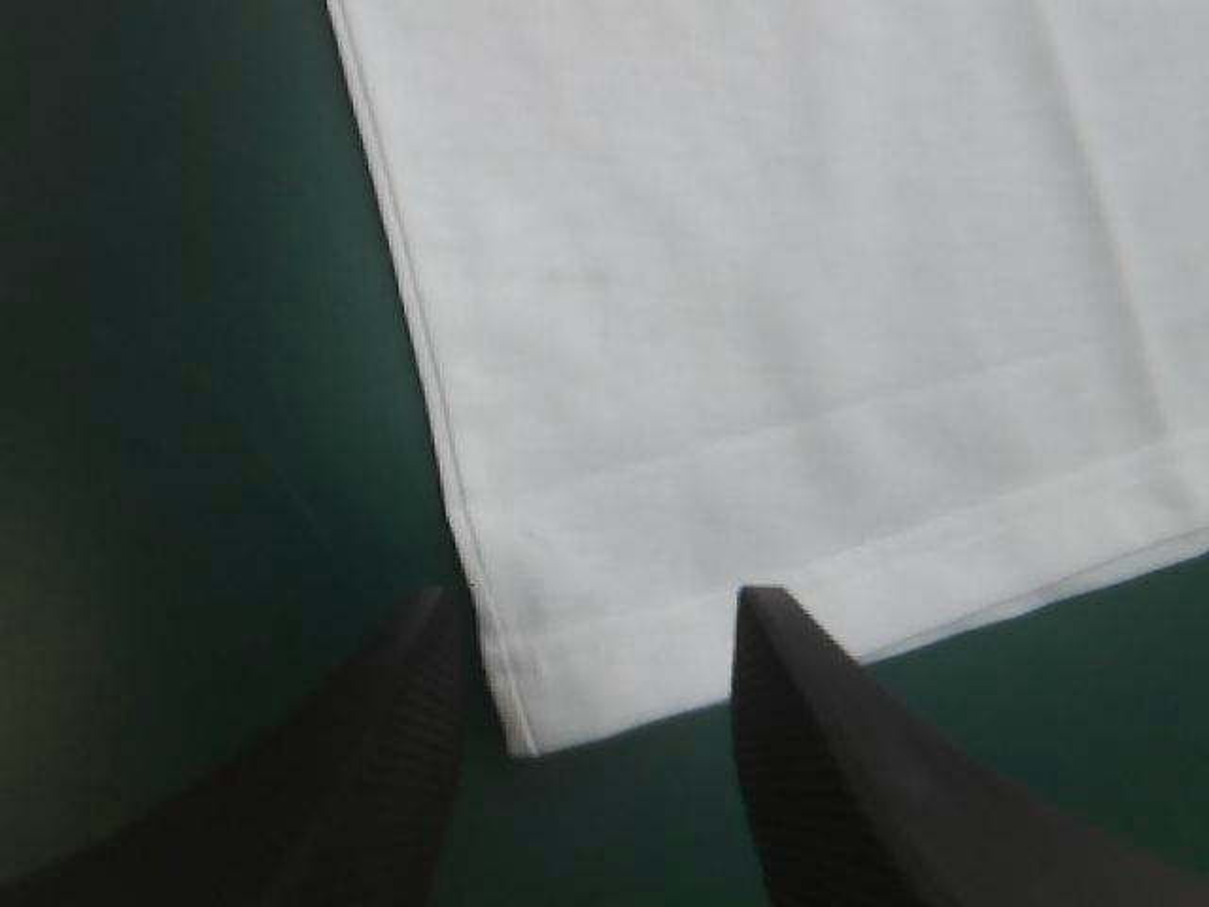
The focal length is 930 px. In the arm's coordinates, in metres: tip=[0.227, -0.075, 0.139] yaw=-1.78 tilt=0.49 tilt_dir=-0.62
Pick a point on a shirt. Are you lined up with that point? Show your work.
Shirt: pixel (756, 284)
Where the gripper would land: (537, 597)
Offset right in the image: about 0.049 m
Offset up in the image: about 0.064 m
Image right, in the arm's axes = (cos(yaw), sin(yaw)) = (cos(-1.78), sin(-1.78)) = (-0.208, -0.978)
Image up, in the arm's axes = (-sin(yaw), cos(yaw)) = (0.978, -0.208)
Move = offset right * image right + offset up * image up = 0.049 * (-0.208, -0.978) + 0.064 * (0.978, -0.208) = (0.052, -0.061) m
Target = tip + move = (0.227, -0.075) + (0.052, -0.061) = (0.279, -0.136) m
Length of the move = sqrt(0.052^2 + (-0.061)^2) = 0.080 m
Lined up (within 0.02 m)? 0.080 >= 0.02, so no
